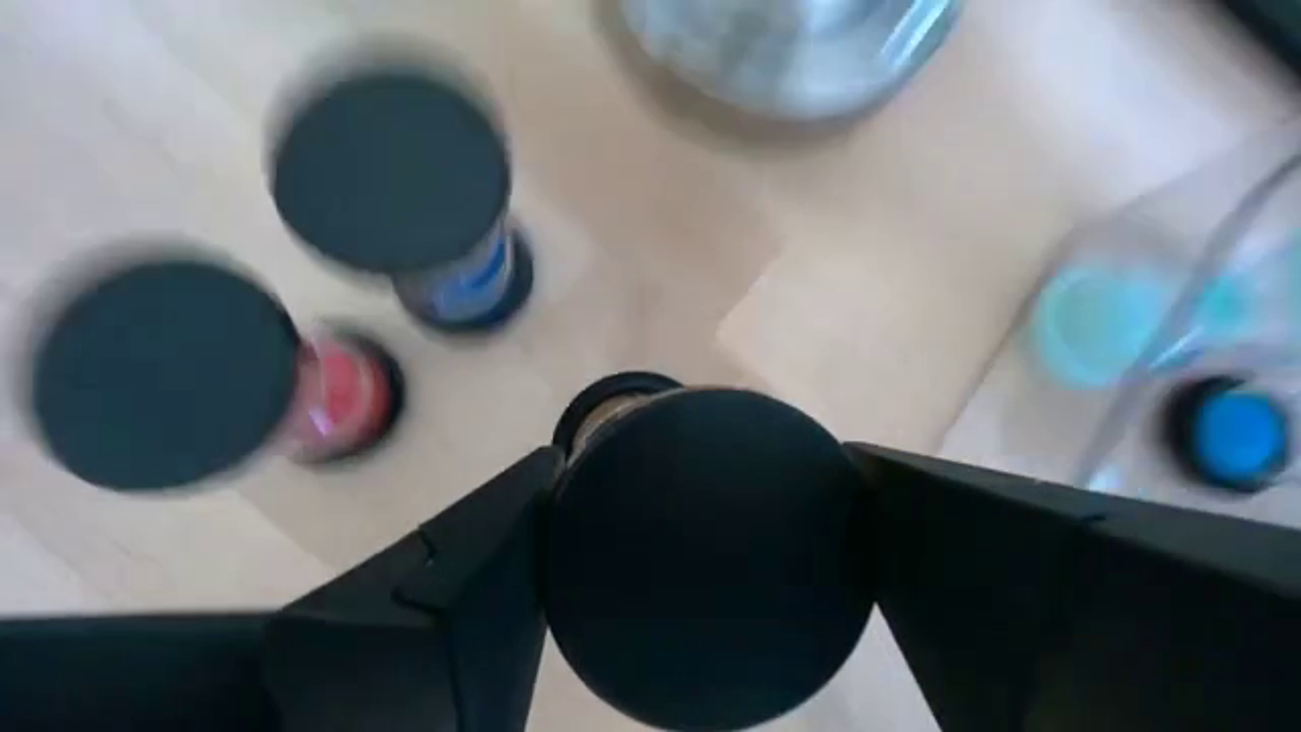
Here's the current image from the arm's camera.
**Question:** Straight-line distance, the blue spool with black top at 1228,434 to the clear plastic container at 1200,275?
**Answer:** 67 millimeters

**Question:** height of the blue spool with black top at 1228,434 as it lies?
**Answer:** 21 millimeters

